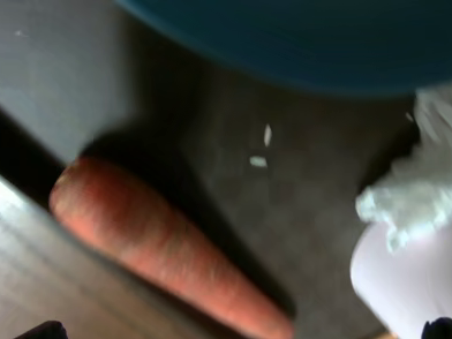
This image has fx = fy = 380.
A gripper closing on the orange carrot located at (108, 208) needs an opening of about 27 millimetres.
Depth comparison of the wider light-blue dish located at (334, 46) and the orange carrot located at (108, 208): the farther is the orange carrot.
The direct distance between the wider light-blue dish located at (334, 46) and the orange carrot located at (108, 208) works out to 83 millimetres.
